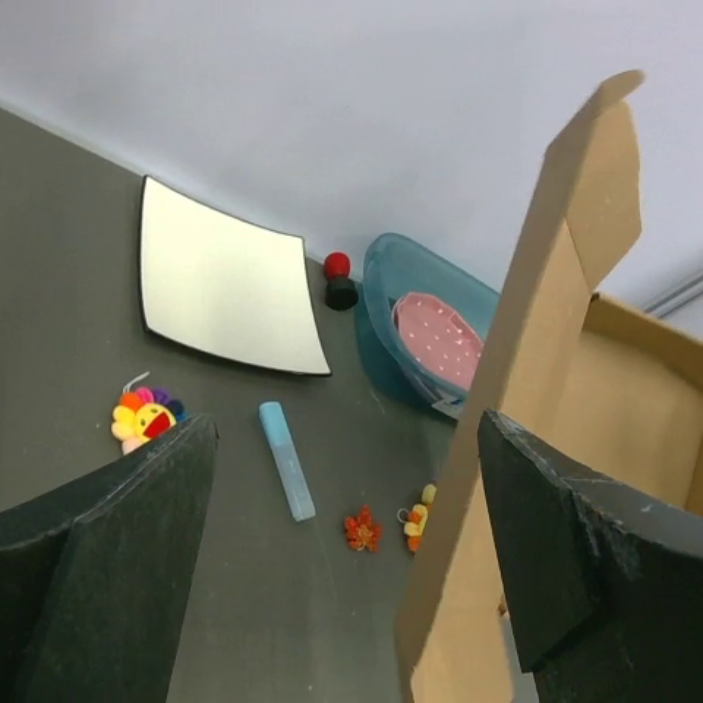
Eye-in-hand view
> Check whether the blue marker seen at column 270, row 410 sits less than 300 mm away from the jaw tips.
no
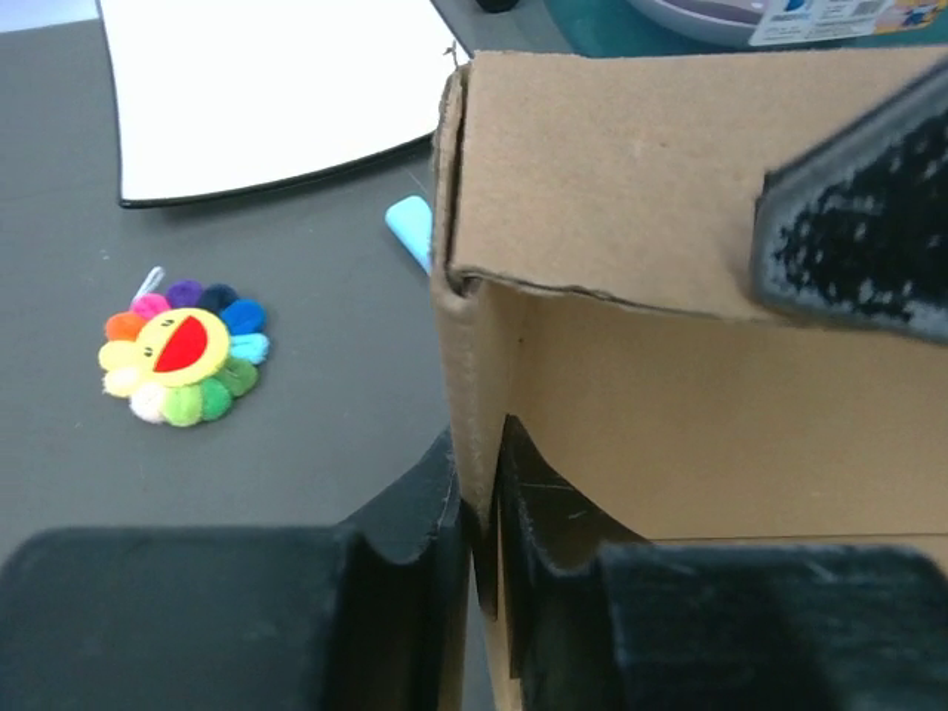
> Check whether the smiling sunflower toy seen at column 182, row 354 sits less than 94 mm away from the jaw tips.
no
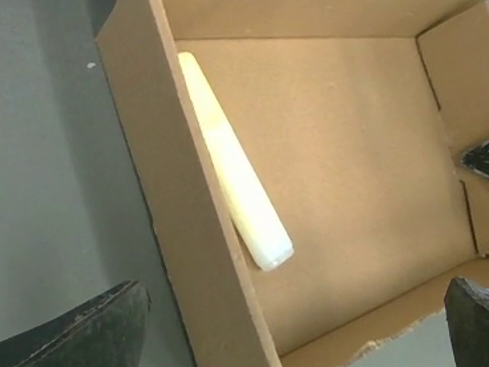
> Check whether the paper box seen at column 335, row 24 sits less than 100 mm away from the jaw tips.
no
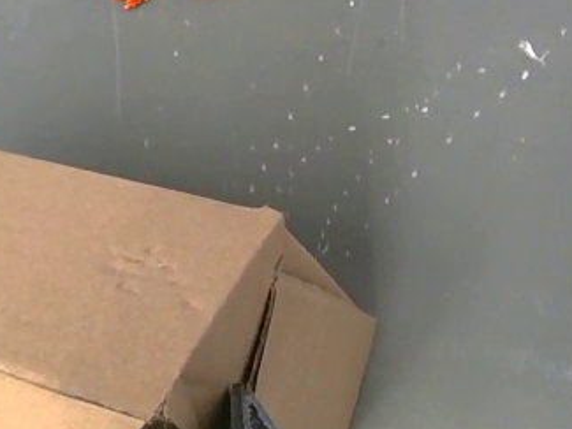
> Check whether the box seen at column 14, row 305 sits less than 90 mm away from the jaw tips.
yes
